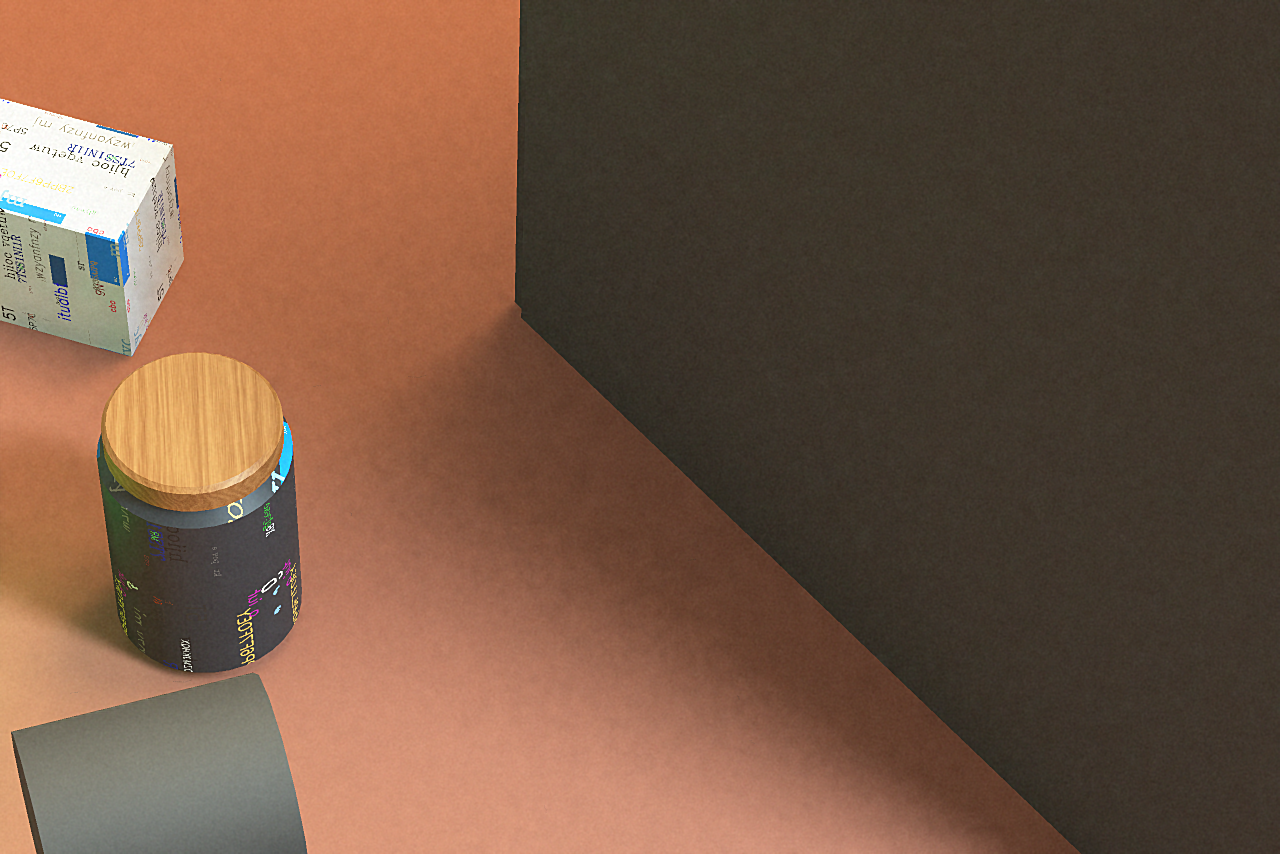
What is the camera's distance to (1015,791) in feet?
4.662

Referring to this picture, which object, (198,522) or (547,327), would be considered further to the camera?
(547,327)

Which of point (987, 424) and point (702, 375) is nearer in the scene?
point (987, 424)

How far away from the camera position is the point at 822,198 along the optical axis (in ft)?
4.281

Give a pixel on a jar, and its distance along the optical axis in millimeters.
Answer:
[200, 512], 1355 millimeters

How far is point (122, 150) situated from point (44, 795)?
58.4 centimetres

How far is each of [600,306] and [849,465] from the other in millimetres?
160

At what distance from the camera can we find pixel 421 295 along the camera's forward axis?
157.3 centimetres

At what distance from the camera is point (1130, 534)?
1253 millimetres

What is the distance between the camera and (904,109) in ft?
4.033

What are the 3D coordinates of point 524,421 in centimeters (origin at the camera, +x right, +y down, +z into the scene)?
(-5.1, -0.2, 153.0)

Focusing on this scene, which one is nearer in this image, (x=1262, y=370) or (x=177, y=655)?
(x=1262, y=370)

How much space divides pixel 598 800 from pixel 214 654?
0.168m

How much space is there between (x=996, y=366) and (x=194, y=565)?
13.12 inches

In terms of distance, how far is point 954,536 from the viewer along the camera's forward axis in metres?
1.355

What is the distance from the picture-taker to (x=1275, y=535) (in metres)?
1.180

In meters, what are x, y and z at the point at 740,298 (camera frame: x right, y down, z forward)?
(0.040, -0.051, 1.395)

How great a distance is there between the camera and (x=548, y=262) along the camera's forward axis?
59.69 inches
